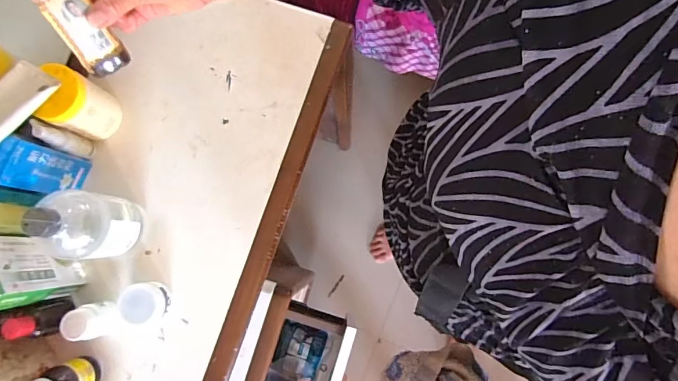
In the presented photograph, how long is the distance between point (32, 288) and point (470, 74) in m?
0.505

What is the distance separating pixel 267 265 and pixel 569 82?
1.503 feet

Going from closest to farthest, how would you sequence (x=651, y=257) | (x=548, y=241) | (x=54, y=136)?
(x=651, y=257), (x=548, y=241), (x=54, y=136)

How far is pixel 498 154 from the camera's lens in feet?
0.743

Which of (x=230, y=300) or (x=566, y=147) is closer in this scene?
(x=566, y=147)

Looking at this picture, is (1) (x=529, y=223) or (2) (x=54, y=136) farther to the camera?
(2) (x=54, y=136)

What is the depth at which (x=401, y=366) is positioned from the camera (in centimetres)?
46.3

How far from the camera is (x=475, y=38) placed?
0.226m

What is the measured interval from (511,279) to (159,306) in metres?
0.433

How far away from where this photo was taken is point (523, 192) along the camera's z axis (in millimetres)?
220

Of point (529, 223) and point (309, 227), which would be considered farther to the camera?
point (309, 227)

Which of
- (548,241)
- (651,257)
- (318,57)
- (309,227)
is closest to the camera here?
(651,257)

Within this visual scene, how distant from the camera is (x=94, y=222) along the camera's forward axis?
47.3 centimetres

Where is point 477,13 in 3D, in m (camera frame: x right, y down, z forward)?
(0.074, -0.095, 0.221)

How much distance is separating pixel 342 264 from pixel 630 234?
3.785 feet

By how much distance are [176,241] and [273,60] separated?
0.291 metres

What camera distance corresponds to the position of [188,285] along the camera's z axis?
1.831ft

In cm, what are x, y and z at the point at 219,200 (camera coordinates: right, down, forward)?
(-16.6, 1.4, 57.6)

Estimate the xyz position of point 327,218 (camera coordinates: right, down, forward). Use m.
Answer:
(-0.038, 0.090, 1.318)

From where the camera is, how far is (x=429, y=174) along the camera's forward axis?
28.3 centimetres

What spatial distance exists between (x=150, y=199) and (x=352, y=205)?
81.6cm

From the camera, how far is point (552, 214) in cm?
20.9

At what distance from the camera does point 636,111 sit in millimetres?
163
